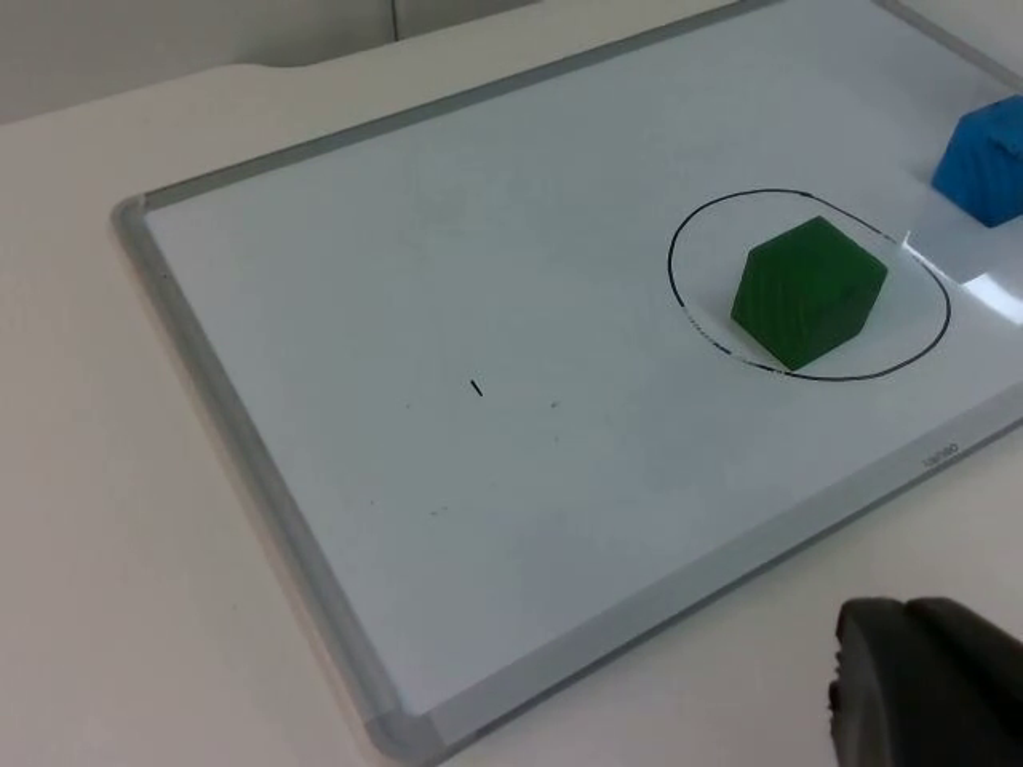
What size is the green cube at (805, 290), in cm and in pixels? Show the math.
Actual size ≈ 6.9 cm
Endpoints: (762, 346), (847, 236)
Size in the image = √((847 - 762)² + (346 - 236)²) = 139 px
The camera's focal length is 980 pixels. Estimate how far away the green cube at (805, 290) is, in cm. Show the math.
Distance from the camera = focal length × actual size / size in the image = 980 × 6.9 / 139 = 48.6 cm
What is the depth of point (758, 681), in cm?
40.5
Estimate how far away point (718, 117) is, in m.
0.660
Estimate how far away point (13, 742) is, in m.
0.386
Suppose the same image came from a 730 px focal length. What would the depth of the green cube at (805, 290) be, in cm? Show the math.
Distance from the camera = focal length × actual size / size in the image = 730 × 6.9 / 139 = 36.2 cm
